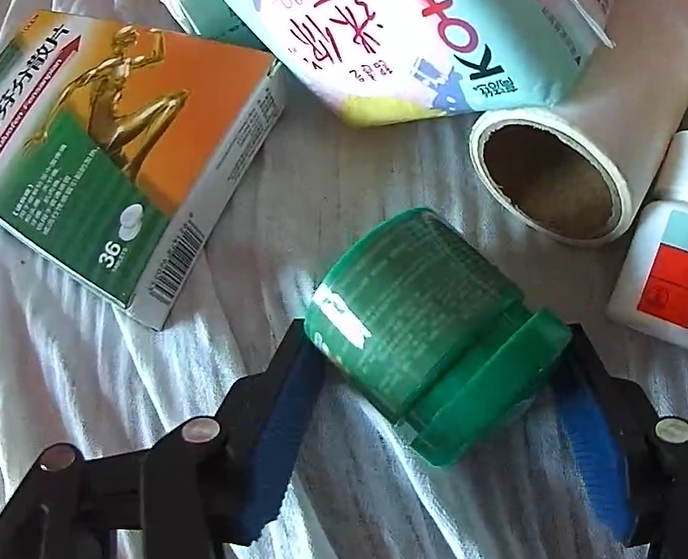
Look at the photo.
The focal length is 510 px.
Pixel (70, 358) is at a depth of 13.4 cm.
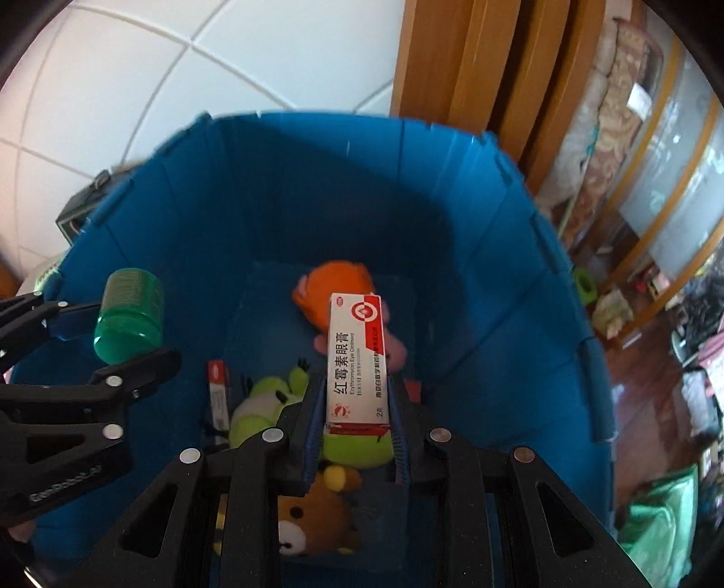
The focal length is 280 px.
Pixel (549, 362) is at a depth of 15.0 cm.
